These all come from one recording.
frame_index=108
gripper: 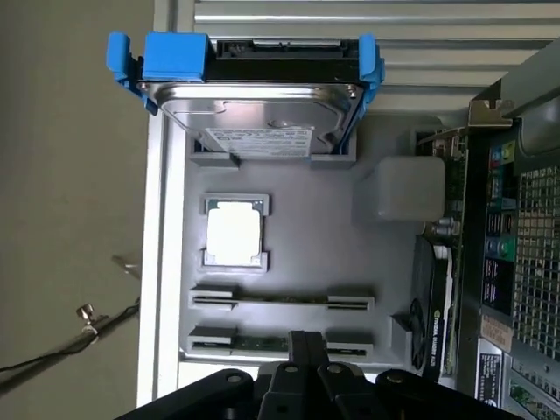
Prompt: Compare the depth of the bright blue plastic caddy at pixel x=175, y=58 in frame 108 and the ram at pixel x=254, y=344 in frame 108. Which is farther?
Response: The ram.

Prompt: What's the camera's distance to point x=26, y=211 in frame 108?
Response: About 48.2in.

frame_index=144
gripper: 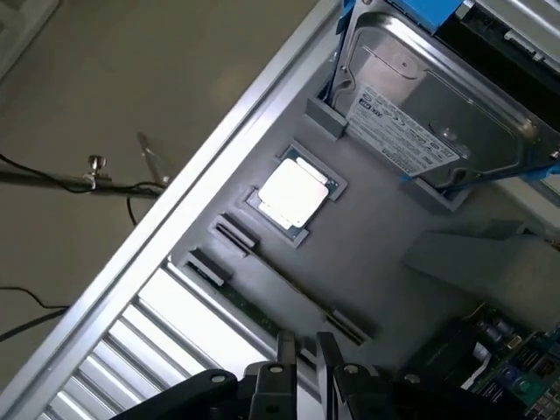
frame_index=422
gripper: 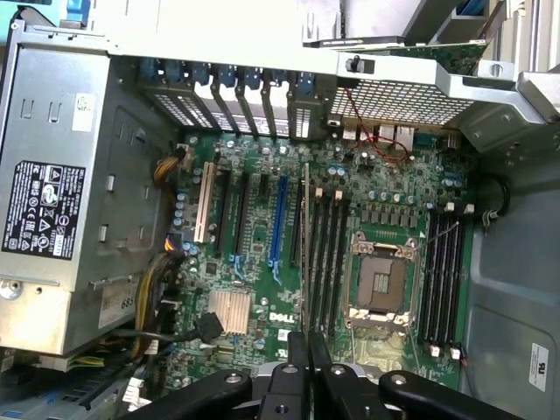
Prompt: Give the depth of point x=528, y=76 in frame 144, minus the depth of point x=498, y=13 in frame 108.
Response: -6.5in.

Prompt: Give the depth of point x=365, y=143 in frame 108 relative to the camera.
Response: About 11.3in.

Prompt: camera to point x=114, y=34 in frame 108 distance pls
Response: About 5.4in.

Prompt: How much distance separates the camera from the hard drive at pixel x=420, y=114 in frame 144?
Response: About 6.4in.

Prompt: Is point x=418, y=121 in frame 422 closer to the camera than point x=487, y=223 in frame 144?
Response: No.

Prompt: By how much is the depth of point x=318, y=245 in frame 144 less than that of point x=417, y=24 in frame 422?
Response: 2.8in.

